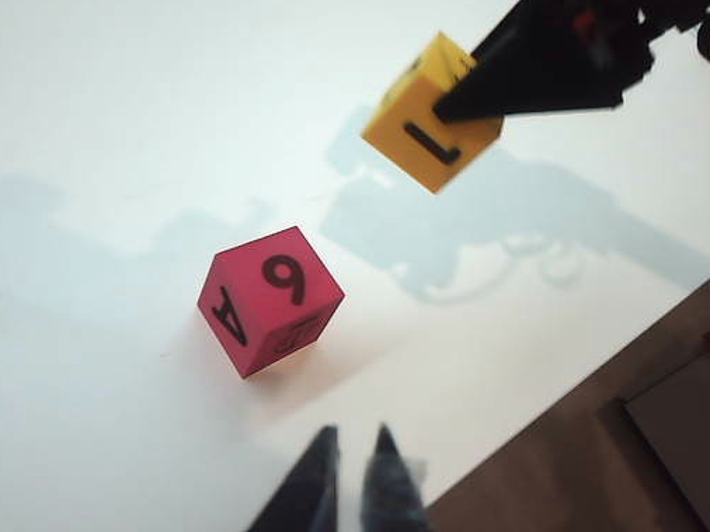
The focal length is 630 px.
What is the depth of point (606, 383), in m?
1.41
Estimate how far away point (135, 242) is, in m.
0.36
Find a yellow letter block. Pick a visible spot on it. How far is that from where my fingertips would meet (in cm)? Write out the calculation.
Where the fingertips would meet: pixel (356, 452), depth ≈ 9.5 cm
Yellow letter block: pixel (404, 131), depth ≈ 30.3 cm
Forward = object depth - fingertip depth = 30.3 - 9.5 = 20.8 cm
Right of the fingertips ≈ 0.3 cm
Down from the fingertips ≈ -6.9 cm
Distance = √(forward² + right² + down²) = √(20.8² + 0.3² + (-6.9)²) = 21.9 cm
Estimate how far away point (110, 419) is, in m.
0.30
